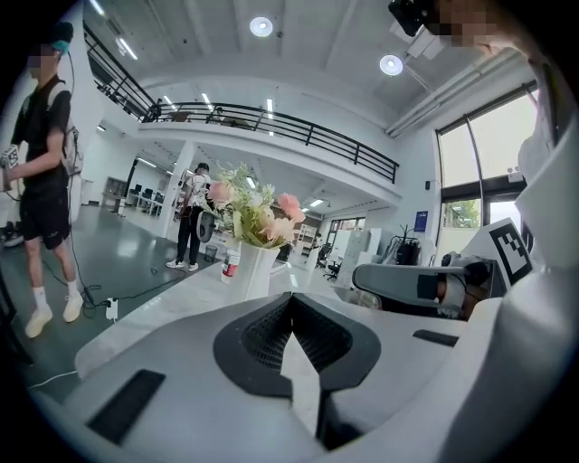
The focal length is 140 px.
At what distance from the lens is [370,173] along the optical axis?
2.91 meters

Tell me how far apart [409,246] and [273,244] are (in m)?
3.03

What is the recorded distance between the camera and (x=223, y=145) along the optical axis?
262.9 centimetres

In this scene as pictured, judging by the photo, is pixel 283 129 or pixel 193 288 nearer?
pixel 193 288

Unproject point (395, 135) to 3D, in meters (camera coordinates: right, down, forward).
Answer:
(3.315, -2.953, 3.188)

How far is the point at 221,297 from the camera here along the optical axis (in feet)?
1.35

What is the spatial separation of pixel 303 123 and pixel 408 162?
10.055 feet

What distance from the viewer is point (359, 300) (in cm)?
223.1

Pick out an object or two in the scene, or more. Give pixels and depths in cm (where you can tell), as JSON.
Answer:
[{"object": "red-label bottle", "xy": [232, 263], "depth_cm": 51.1}, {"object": "white vase", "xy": [253, 269], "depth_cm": 24.0}, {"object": "pale marble table", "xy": [172, 311]}]

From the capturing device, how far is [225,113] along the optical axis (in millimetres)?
2903

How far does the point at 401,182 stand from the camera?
310.8 cm

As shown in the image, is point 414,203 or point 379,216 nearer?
point 414,203

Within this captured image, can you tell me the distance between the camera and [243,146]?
8.780ft

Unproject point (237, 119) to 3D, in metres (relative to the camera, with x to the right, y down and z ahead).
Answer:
(-1.434, -2.907, 2.951)

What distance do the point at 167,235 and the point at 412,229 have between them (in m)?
5.83

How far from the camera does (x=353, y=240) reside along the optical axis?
409.9 centimetres

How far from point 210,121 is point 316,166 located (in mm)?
3090
